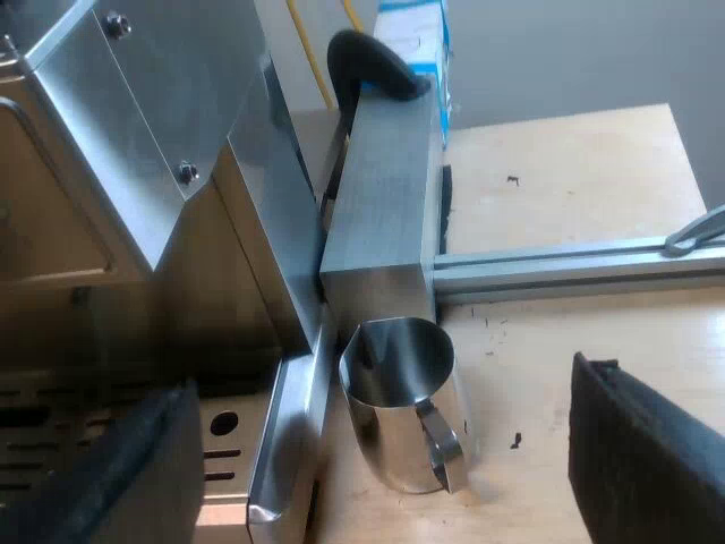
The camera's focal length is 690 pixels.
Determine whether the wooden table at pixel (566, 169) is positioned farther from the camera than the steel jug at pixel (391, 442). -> yes
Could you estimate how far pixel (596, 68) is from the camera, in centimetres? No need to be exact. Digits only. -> 113
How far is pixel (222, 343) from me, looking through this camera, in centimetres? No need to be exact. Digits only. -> 49
